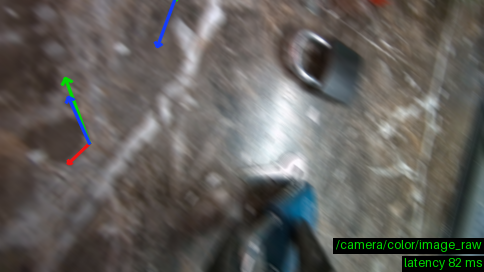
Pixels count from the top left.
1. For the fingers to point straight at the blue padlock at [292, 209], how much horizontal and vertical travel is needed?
right 0.5 inches; up 0.3 inches
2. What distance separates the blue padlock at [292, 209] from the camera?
approx. 3.7 inches
